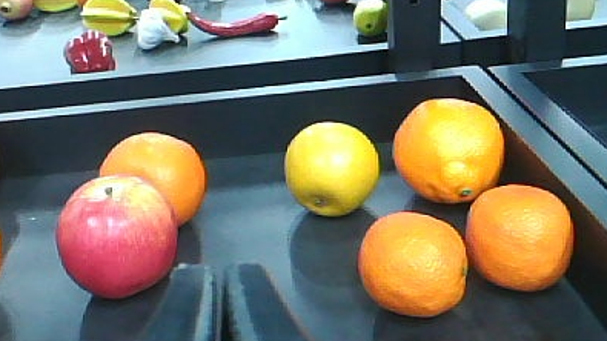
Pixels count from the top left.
* **width (the yellow fruit at (331,158)):** 8.2 centimeters.
* **depth at the yellow fruit at (331,158):** 64.7 centimeters.
